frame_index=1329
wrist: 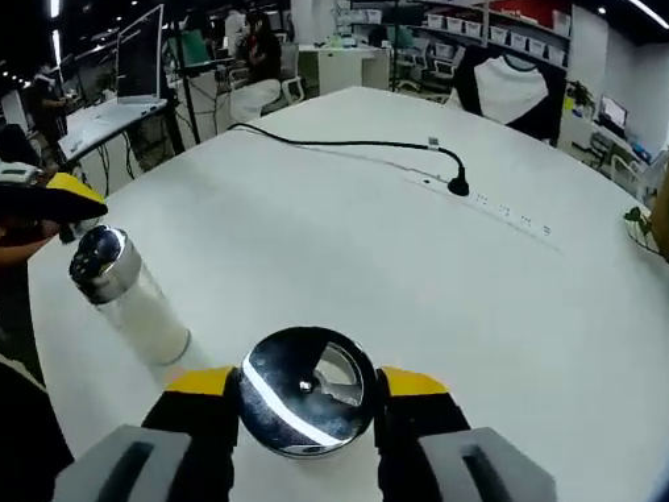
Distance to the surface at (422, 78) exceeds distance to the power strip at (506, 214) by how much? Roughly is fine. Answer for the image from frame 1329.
3284 mm
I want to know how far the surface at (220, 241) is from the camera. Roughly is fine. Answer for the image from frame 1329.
321 mm
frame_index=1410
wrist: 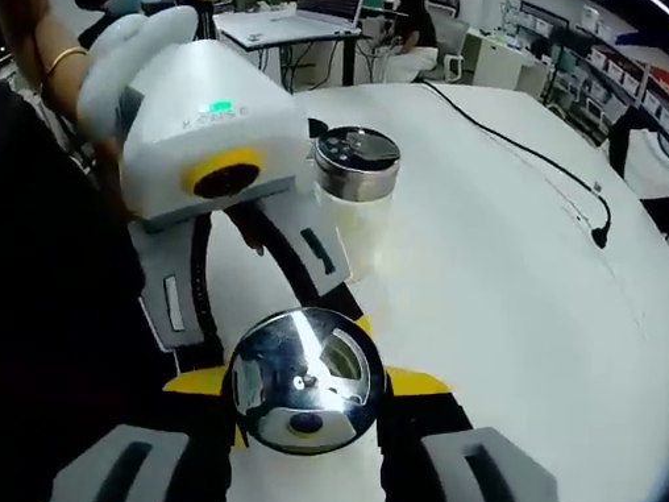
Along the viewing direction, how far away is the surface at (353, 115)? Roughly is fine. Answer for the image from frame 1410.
436 mm
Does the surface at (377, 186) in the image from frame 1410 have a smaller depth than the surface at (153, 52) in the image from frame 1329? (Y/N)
Y
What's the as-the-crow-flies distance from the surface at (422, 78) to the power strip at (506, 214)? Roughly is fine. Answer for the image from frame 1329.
4395 mm
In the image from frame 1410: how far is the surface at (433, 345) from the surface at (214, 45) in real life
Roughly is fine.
240 mm
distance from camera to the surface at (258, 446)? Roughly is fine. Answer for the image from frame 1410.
156 mm
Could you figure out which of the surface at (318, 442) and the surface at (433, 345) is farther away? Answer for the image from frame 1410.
the surface at (433, 345)
